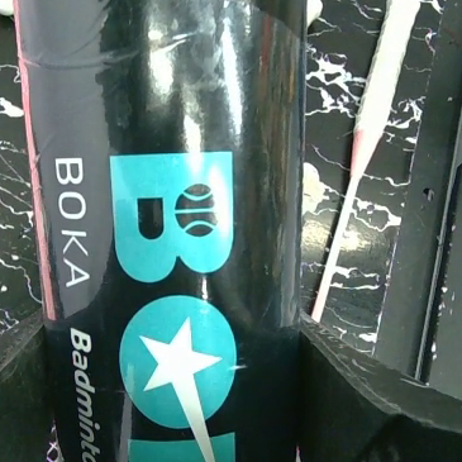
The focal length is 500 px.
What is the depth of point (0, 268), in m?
0.396
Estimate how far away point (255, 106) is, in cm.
9.4
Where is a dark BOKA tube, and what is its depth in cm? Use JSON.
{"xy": [162, 74], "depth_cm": 8.8}
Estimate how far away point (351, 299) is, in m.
0.393
